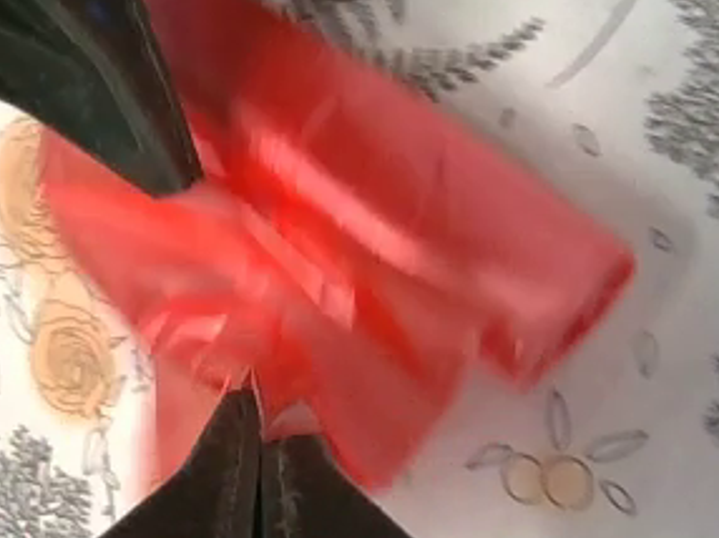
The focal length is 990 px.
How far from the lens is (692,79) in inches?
6.60

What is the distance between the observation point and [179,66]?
0.173m

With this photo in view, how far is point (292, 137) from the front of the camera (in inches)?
6.46

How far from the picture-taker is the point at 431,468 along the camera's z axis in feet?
0.632

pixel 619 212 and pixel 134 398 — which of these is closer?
pixel 619 212

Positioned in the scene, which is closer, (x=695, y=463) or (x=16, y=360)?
(x=695, y=463)

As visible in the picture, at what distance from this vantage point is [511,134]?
7.15 inches

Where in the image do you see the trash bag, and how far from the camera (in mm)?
(348, 250), 159 mm

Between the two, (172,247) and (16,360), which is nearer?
(172,247)

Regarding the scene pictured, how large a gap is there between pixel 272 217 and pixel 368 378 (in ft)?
0.107

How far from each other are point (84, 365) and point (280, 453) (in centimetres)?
12.9

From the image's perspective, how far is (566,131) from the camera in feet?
0.582

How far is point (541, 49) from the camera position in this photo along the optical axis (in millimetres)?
178

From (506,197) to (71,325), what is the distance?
11.9 centimetres

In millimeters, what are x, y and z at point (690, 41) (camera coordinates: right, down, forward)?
(54, -37, 168)

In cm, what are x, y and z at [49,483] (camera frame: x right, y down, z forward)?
(-7.7, 5.3, 23.8)

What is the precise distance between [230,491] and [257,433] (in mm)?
22

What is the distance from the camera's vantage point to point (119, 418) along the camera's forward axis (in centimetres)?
22.7
